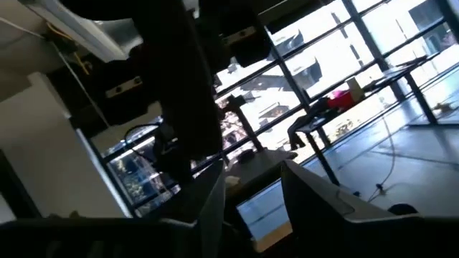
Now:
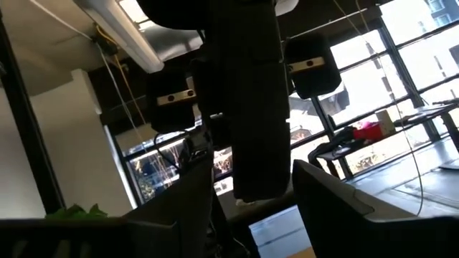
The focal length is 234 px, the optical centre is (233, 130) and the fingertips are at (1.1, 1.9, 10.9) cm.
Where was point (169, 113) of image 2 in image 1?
[120, 104]
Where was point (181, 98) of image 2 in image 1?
[128, 88]
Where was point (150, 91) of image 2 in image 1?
[96, 85]
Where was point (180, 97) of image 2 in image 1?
[127, 86]
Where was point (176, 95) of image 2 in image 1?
[123, 86]
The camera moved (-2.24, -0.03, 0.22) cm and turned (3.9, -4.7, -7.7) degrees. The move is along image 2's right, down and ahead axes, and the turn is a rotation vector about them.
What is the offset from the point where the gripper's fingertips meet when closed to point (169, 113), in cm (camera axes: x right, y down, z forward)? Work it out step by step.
Same point in image 1: (120, 104)
Lens distortion: small
Corrected for the turn = (120, 104) rotated by (-3.9, 4.7, 7.7) degrees = (147, 108)
Disparity in x = 147 − 169 = -22 px
Pixels from centre = 147 − 233 = -86 px
Depth = (focal length × move right − pixels from centre × move ahead) ÷ disparity = (234 × (-2.24) − (-86) × 0.22) ÷ (-22) = (-524.16 − (-18.92)) ÷ (-22) = -505.24 ÷ (-22) = 23.0 cm
Right of the camera = (x − centre x) × depth ÷ focal length = (169 − 233) × 23.0 ÷ 234 = -6.3 cm
Down from the camera = (y − centre y) × depth ÷ focal length = (113 − 130) × 23.0 ÷ 234 = -1.7 cm
Offset = (right, down, depth) − fingertips = (-6.3, -1.7, 23.0) − (1.1, 1.9, 10.9) = (-7.4, -3.6, 12.1) cm
Would the fingertips close on that exact spot? no
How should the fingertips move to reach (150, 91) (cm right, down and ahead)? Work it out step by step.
Same point in image 1: (96, 85)
Lens distortion: small
Corrected for the turn = (96, 85) rotated by (-3.9, 4.7, 7.7) degrees = (128, 87)
Disparity in x = 128 − 150 = -22 px
Pixels from centre = 128 − 233 = -105 px
Depth = (focal length × move right − pixels from centre × move ahead) ÷ disparity = (234 × (-2.24) − (-105) × 0.22) ÷ (-22) = (-524.16 − (-23.1)) ÷ (-22) = -501.06 ÷ (-22) = 22.8 cm
Right of the camera = (x − centre x) × depth ÷ focal length = (150 − 233) × 22.8 ÷ 234 = -8.1 cm
Down from the camera = (y − centre y) × depth ÷ focal length = (91 − 130) × 22.8 ÷ 234 = -3.8 cm
Offset = (right, down, depth) − fingertips = (-8.1, -3.8, 22.8) − (1.1, 1.9, 10.9) = (-9.2, -5.7, 11.9) cm
Would the fingertips close on that exact spot? no
